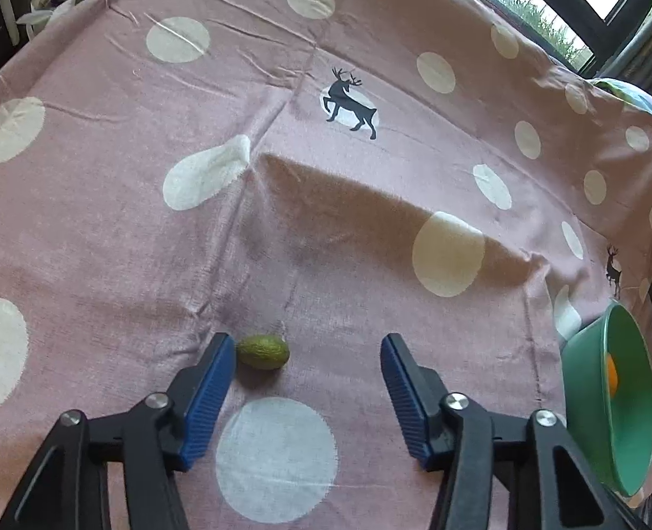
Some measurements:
Give me the depth of pixel 520,446. Answer in cm. Roughly is fine.

6 cm

Give me the depth of pixel 385,167. Answer in cm. Roughly is fine.

26 cm

Give me the depth of pixel 63,162. Answer in cm. Roughly is fine.

16 cm

